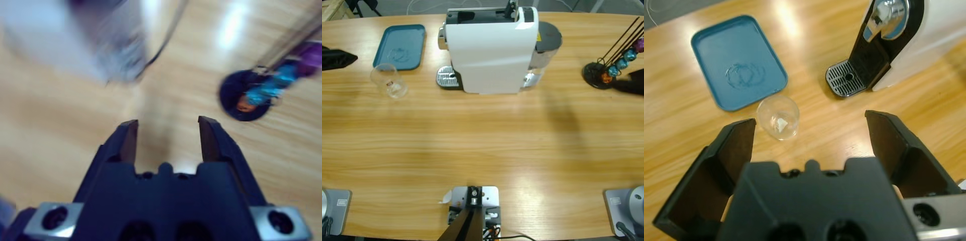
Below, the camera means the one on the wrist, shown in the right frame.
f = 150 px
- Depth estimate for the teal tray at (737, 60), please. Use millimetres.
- 362 mm
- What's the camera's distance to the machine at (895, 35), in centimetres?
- 20.9 cm
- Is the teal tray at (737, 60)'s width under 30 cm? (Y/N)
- Y
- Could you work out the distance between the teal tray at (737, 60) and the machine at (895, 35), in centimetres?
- 33.5 cm
